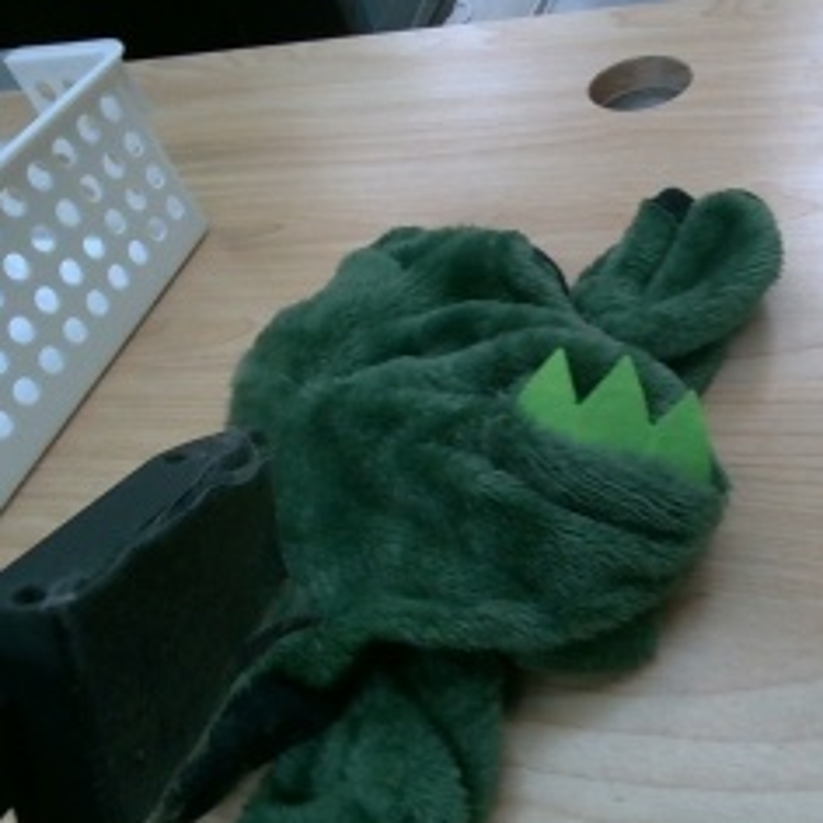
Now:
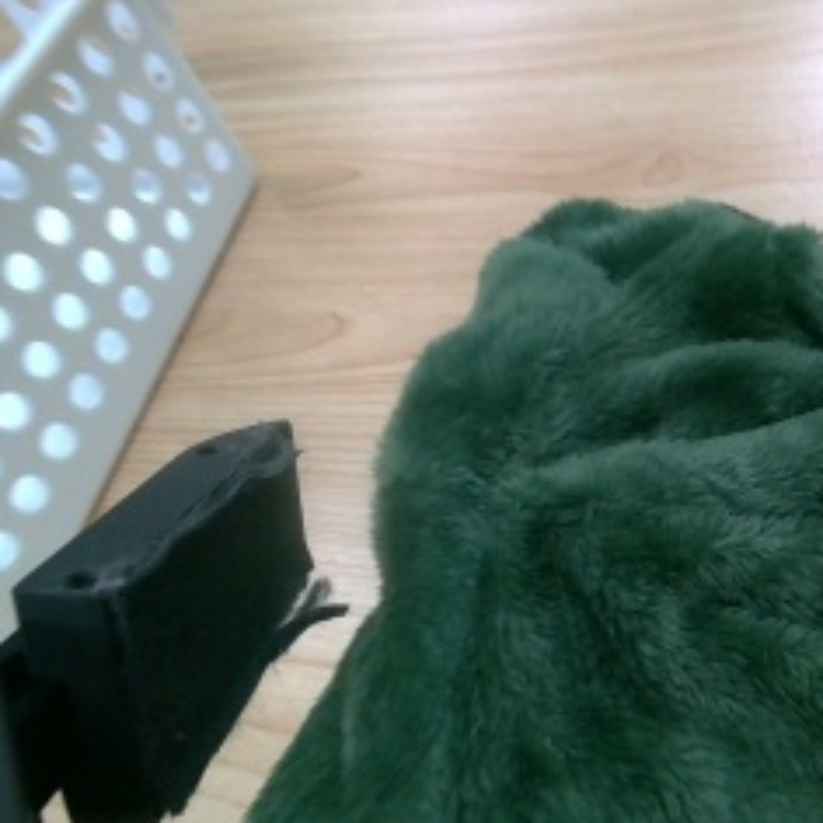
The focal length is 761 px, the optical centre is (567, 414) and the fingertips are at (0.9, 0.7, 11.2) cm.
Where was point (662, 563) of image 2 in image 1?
[386, 417]
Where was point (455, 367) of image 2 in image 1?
[291, 319]
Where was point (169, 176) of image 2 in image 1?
[135, 217]
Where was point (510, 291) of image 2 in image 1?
[339, 276]
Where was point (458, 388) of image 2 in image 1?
[290, 329]
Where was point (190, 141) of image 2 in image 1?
[154, 194]
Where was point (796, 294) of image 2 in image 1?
[502, 269]
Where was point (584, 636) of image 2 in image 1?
[334, 462]
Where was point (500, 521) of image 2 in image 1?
[301, 405]
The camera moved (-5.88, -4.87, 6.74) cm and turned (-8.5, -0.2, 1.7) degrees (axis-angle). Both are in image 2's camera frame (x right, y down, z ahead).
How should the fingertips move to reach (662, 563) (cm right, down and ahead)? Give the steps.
In image 1: (386, 417)
Lens distortion: small
With the camera's turn undone = (386, 417) rotated by (8.5, 0.2, -1.7) degrees = (386, 309)
Parallax in x = 386 - 662 = -276 px
Pixels from centre = 386 - 567 = -181 px
Depth = (focal length * move right - pixels from centre * move ahead) / parallax = (761 * (-5.88) - (-181) * 6.74) / (-276) = (-4474.68 - (-1219.94)) / (-276) = -3254.74 / (-276) = 11.8 cm
Right of the camera = (x - centre x) * depth / focal length = (662 - 567) * 11.8 / 761 = 1.5 cm
Down from the camera = (y - centre y) * depth / focal length = (563 - 414) * 11.8 / 761 = 2.3 cm
From the fingertips = (right, down, depth) - fingertips = (1.5, 2.3, 11.8) - (0.9, 0.7, 11.2) = (0.6, 1.6, 0.6) cm
Between the fingers? maybe
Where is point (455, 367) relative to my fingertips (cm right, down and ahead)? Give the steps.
In image 1: (291, 319)
Lens distortion: small
With the camera's turn undone = (291, 319) rotated by (8.5, 0.2, -1.7) degrees = (281, 210)
Parallax in x = 281 - 455 = -174 px
Pixels from centre = 281 - 567 = -286 px
Depth = (focal length * move right - pixels from centre * move ahead) / parallax = (761 * (-5.88) - (-286) * 6.74) / (-174) = (-4474.68 - (-1927.64)) / (-174) = -2547.04 / (-174) = 14.6 cm
Right of the camera = (x - centre x) * depth / focal length = (455 - 567) * 14.6 / 761 = -2.1 cm
Down from the camera = (y - centre y) * depth / focal length = (367 - 414) * 14.6 / 761 = -0.9 cm
From the fingertips = (right, down, depth) - fingertips = (-2.1, -0.9, 14.6) - (0.9, 0.7, 11.2) = (-3.0, -1.6, 3.4) cm
Between the fingers? no
